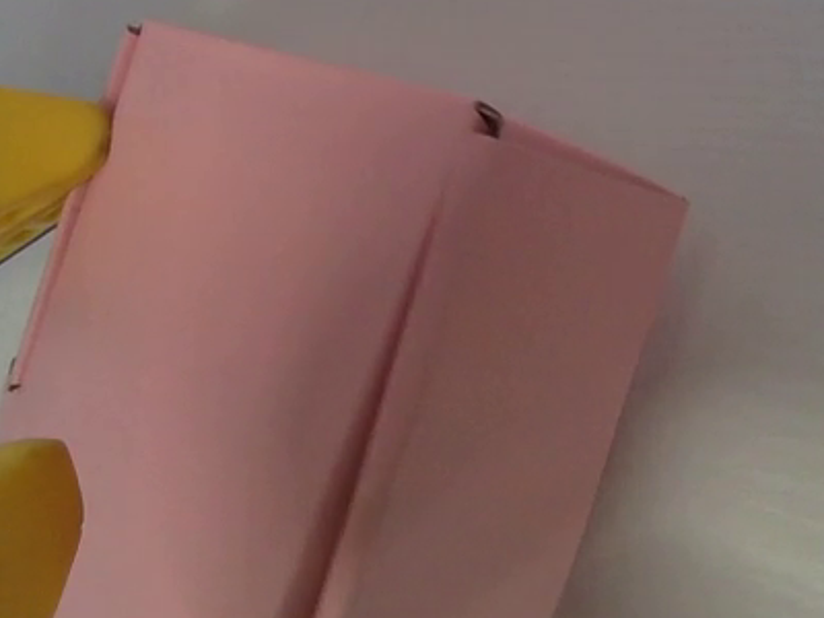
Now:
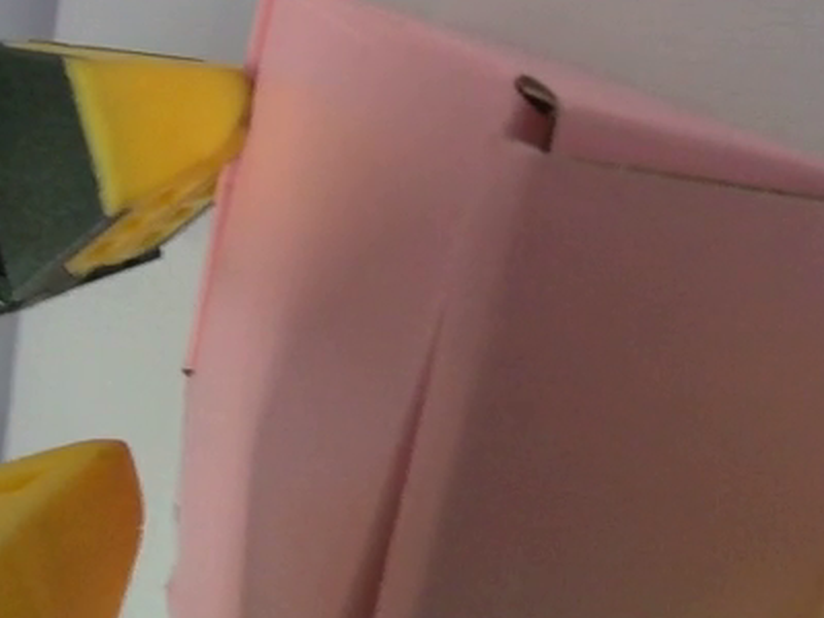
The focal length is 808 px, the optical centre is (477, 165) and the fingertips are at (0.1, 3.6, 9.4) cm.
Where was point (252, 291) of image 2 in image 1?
[98, 305]
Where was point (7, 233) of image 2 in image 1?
out of view
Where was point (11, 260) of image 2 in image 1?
out of view
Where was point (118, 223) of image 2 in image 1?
out of view
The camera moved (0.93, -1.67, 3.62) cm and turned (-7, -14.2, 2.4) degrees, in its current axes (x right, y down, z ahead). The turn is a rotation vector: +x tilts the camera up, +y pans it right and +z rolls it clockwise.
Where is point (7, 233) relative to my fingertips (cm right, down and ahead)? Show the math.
Match in image 1: out of view, so can't triangulate
Depth by eye ≈ 17.8 cm
Right of the camera = (x - centre x) * depth / focal length = (7 - 477) * 17.8 / 808 = -10.4 cm
Down from the camera = (y - centre y) * depth / focal length = (233 - 165) * 17.8 / 808 = 1.5 cm
Offset = (right, down, depth) - fingertips = (-10.4, 1.5, 17.8) - (0.1, 3.6, 9.4) = (-10.5, -2.1, 8.4) cm
If I closed now, would that point be between the fingertips? no
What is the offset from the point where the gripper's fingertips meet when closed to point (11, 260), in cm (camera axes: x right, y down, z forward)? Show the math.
Match in image 1: out of view, so can't triangulate
Depth by eye ≈ 17.9 cm
Right of the camera = (x - centre x) * depth / focal length = (11 - 477) * 17.9 / 808 = -10.3 cm
Down from the camera = (y - centre y) * depth / focal length = (260 - 165) * 17.9 / 808 = 2.1 cm
Offset = (right, down, depth) - fingertips = (-10.3, 2.1, 17.9) - (0.1, 3.6, 9.4) = (-10.4, -1.5, 8.5) cm
If I closed now, would that point be between the fingertips? no
